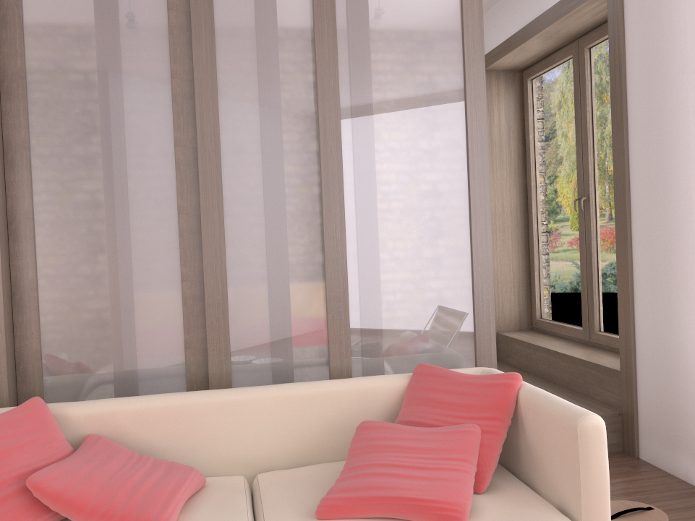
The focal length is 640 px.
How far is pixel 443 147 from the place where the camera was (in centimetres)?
298

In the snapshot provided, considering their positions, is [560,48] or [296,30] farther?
[560,48]

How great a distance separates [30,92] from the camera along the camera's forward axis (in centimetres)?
272

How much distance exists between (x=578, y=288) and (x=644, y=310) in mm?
1291

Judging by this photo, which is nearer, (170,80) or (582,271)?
(170,80)

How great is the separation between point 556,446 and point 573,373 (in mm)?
2415

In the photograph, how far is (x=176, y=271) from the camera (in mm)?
2852

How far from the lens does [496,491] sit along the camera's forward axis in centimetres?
225

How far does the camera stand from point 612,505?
2.32 m

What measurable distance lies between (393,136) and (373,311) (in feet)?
2.65

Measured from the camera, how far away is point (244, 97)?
285 cm

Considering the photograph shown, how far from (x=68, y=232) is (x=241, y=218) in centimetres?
74

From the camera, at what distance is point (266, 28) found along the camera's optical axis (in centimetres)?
286

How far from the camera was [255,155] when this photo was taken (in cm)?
287

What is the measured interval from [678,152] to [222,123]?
2298 mm

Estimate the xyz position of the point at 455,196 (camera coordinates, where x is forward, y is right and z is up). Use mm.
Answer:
(3000, 507, 301)

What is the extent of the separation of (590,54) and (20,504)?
14.4 feet

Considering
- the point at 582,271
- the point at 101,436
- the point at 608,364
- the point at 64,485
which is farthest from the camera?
the point at 582,271

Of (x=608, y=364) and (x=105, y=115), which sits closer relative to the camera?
(x=105, y=115)

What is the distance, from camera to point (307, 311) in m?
2.92

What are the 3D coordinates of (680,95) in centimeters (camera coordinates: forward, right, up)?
(326, 169, 84)

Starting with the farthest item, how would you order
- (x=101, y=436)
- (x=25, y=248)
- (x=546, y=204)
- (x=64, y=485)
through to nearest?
(x=546, y=204) > (x=25, y=248) > (x=101, y=436) > (x=64, y=485)

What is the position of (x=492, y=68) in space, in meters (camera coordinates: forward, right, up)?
(5.48, 1.24, 1.65)
